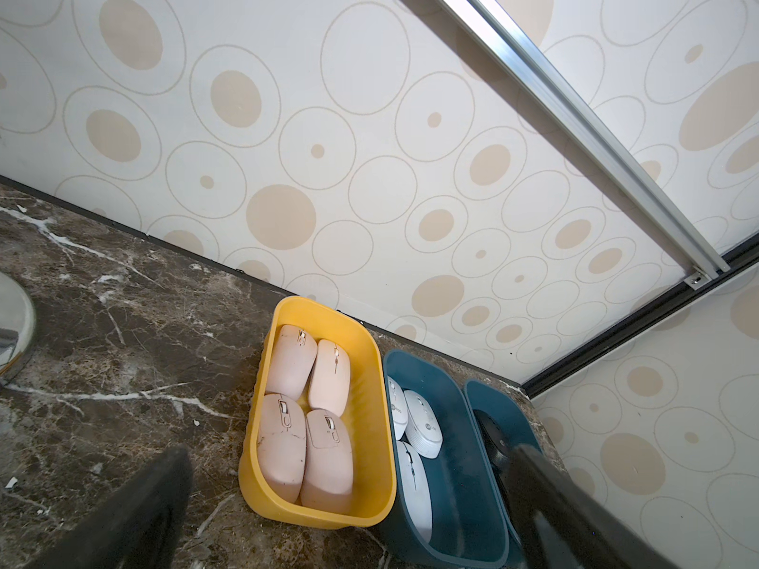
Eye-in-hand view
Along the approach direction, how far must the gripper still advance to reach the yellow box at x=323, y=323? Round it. about 33 centimeters
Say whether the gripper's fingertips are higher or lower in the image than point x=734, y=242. lower
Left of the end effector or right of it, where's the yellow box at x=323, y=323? left
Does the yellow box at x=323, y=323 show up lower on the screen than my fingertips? no
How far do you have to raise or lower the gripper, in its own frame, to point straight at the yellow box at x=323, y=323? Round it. down by 17 centimeters
